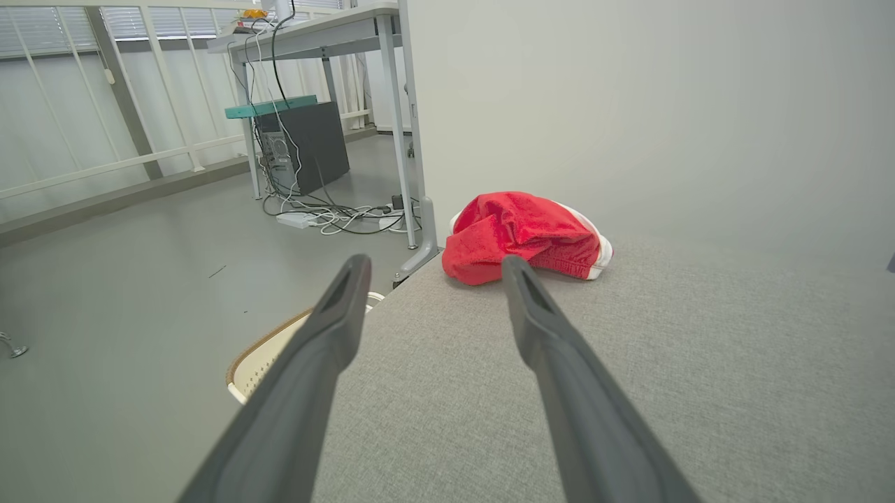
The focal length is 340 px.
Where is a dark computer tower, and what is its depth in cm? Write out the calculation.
Pixel: (312, 123)
Edge pixels: (296, 108), (312, 191)
Span in the image = sqrt((312 - 296)^2 + (191 - 108)^2) = 85 px
Physical span ≈ 43.9 cm
Distance = focal length * physical span / span in the image = 340 * 43.9 / 85 = 175.6 cm
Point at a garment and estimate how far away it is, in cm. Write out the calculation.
Pixel: (511, 222)
Edge pixels: (446, 240), (598, 233)
Span in the image = sqrt((598 - 446)^2 + (240 - 233)^2) = 152 px
Physical span ≈ 15.7 cm
Distance = focal length * physical span / span in the image = 340 * 15.7 / 152 = 35.1 cm
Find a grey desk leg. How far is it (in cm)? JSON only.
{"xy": [383, 19], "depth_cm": 99.1}
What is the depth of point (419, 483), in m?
0.209
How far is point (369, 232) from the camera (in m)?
1.447
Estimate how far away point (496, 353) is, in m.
0.290
